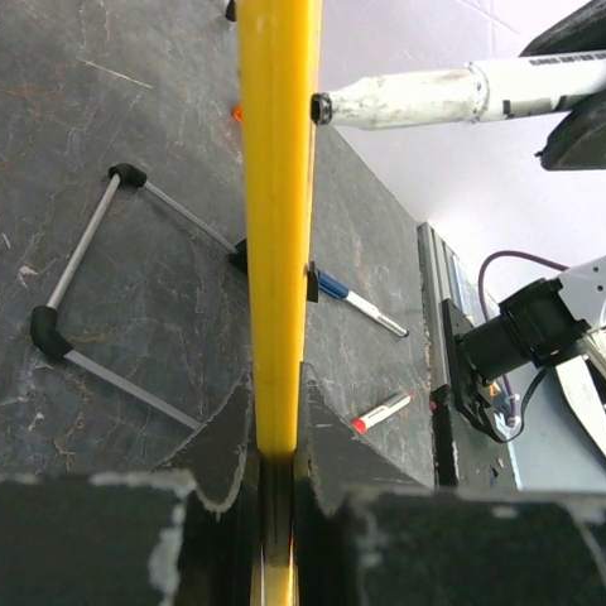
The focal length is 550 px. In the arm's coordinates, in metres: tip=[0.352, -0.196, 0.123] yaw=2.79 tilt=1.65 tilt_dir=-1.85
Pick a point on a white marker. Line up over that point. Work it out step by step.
White marker: pixel (499, 89)
Spot straight below the gripper: (279, 372)
Gap right in the image ≈ -0.027 m, ignoring height (the point only appears right of the landing spot because of the viewpoint)
Gap up in the image ≈ -0.005 m, ignoring height (the point only appears above the landing spot because of the viewpoint)
Image right, in the arm's axes = (cos(yaw), sin(yaw)) = (cos(2.79), sin(2.79)) = (-0.939, 0.344)
Image up, in the arm's axes = (-sin(yaw), cos(yaw)) = (-0.344, -0.939)
Move = gap right × image right + gap up × image up = -0.027 × (-0.939, 0.344) + (-0.005) × (-0.344, -0.939) = (0.027, -0.005) m
New position = tip + move = (0.352, -0.196) + (0.027, -0.005) = (0.379, -0.201) m
Length of the move = √(0.027² + (-0.005)²) = 0.027 m
Lined up already (within 0.02 m)? 0.027 ≥ 0.02, so no
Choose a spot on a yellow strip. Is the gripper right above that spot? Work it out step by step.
Yellow strip: pixel (283, 253)
Spot straight below the gripper: (279, 372)
Gap right in the image ≈ -0.052 m
Gap up in the image ≈ -0.045 m, ignoring height (the point only appears above the landing spot because of the viewpoint)
Image right, in the arm's axes = (cos(yaw), sin(yaw)) = (cos(2.79), sin(2.79)) = (-0.939, 0.344)
Image up, in the arm's axes = (-sin(yaw), cos(yaw)) = (-0.344, -0.939)
Move = gap right × image right + gap up × image up = -0.052 × (-0.939, 0.344) + (-0.045) × (-0.344, -0.939) = (0.064, 0.024) m
New position = tip + move = (0.352, -0.196) + (0.064, 0.024) = (0.416, -0.172) m
Length of the move = √(0.064² + 0.024²) = 0.068 m
Lined up (within 0.02 m)? 0.068 ≥ 0.02, so no
